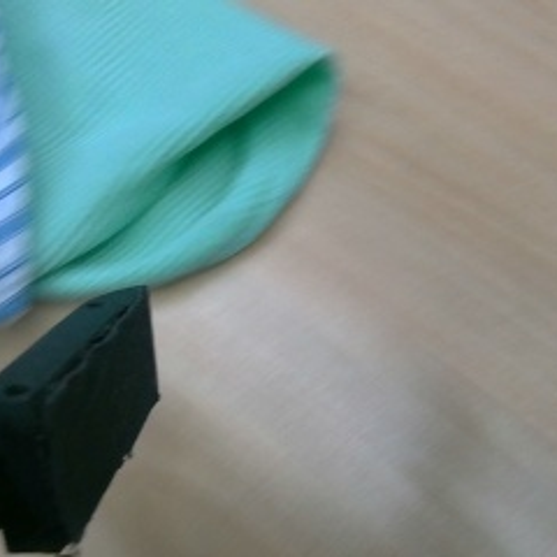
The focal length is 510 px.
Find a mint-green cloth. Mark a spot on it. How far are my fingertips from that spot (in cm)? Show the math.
Where the fingertips would meet: pixel (359, 307), depth ≈ 11.2 cm
Mint-green cloth: pixel (177, 93), depth ≈ 14.5 cm
Ahead = object depth − fingertip depth = 14.5 − 11.2 = 3.3 cm
Right of the fingertips ≈ -5.0 cm
Down from the fingertips ≈ -5.9 cm
Straight-line distance = √(ahead² + right² + down²) = √(3.3² + (-5.0)² + (-5.9)²) = 8.4 cm
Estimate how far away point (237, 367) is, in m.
0.129
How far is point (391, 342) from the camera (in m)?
0.136
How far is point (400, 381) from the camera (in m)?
0.131
